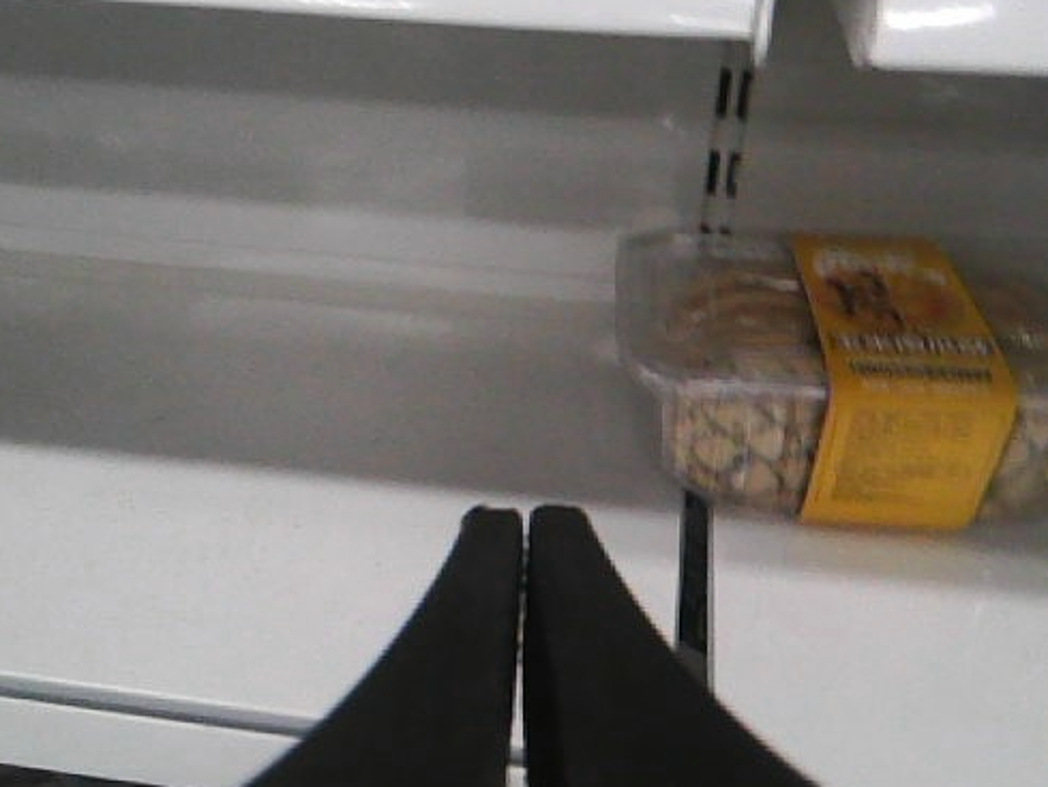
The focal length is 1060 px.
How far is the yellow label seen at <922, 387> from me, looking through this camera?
~424 millimeters.

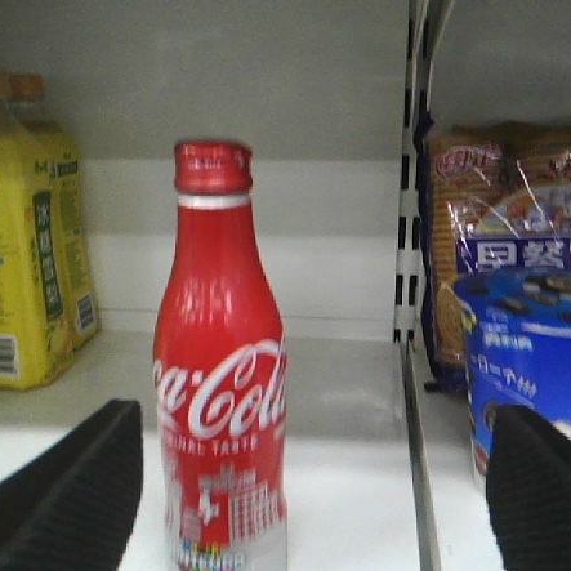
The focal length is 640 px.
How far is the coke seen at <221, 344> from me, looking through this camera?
~226 millimeters.

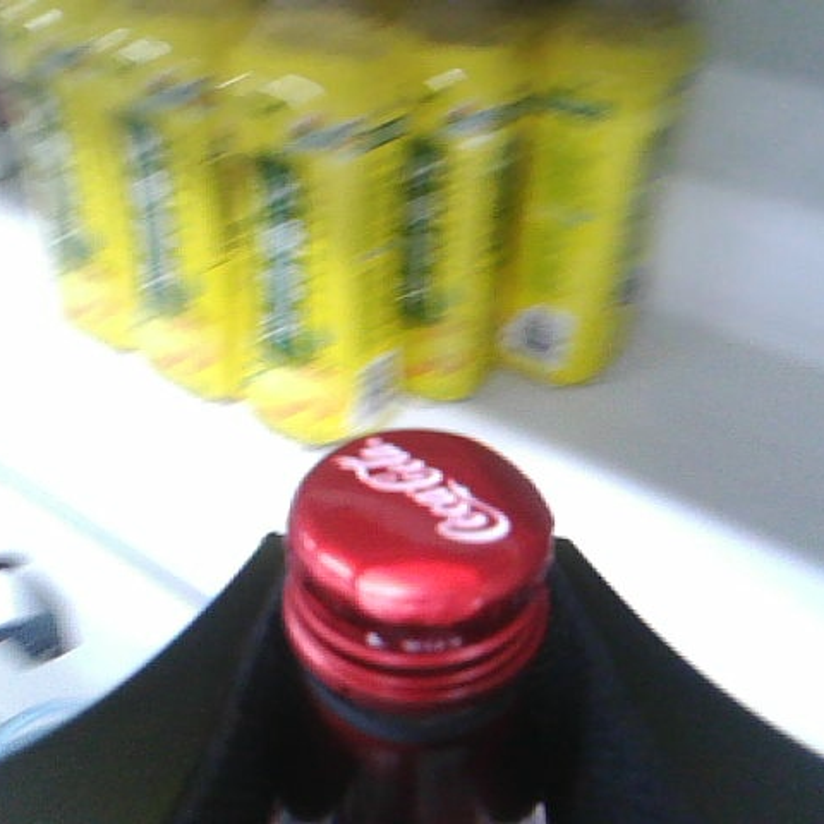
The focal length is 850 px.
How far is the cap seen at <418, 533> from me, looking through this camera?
~83 millimeters.

